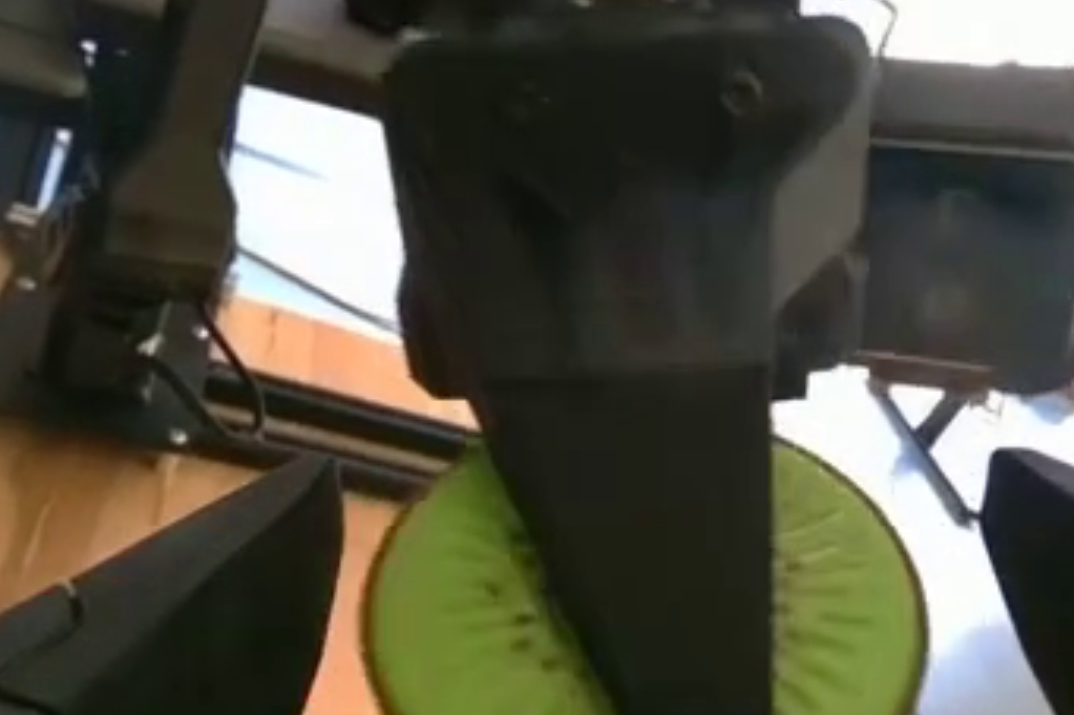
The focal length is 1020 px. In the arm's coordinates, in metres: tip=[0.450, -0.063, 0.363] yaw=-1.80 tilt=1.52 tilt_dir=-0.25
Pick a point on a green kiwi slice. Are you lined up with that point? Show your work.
Green kiwi slice: pixel (492, 703)
Spot straight below the gripper: (685, 485)
Offset right in the image ≈ -0.014 m
Offset up in the image ≈ -0.024 m
Image right, in the arm's axes = (cos(yaw), sin(yaw)) = (cos(-1.80), sin(-1.80)) = (-0.227, -0.974)
Image up, in the arm's axes = (-sin(yaw), cos(yaw)) = (0.974, -0.227)
Move = offset right * image right + offset up * image up = -0.014 * (-0.227, -0.974) + (-0.024) * (0.974, -0.227) = (-0.020, 0.019) m
Target = tip + move = (0.450, -0.063) + (-0.020, 0.019) = (0.430, -0.044) m
Distance to move = sqrt((-0.020)^2 + 0.019^2) = 0.028 m
Lined up (within 0.02 m)? 0.028 >= 0.02, so no
